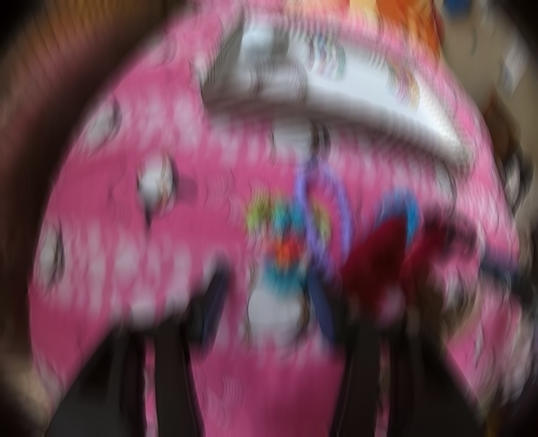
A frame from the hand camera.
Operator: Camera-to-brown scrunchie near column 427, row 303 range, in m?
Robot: 0.093 meters
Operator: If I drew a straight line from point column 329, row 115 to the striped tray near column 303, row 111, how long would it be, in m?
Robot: 0.022 meters
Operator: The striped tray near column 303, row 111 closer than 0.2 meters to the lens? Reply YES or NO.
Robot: YES
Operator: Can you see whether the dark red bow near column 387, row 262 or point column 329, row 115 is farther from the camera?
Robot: point column 329, row 115
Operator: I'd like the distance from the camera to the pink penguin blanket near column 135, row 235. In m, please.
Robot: 0.118 meters
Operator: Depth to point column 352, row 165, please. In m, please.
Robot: 0.160 meters
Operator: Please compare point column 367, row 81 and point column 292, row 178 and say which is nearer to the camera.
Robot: point column 292, row 178
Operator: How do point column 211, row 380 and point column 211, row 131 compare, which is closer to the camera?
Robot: point column 211, row 380
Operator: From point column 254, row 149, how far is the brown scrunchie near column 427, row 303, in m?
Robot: 0.164 meters
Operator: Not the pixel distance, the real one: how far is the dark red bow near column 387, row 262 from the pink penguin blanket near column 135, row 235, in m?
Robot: 0.157 meters
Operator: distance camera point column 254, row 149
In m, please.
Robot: 0.152 meters
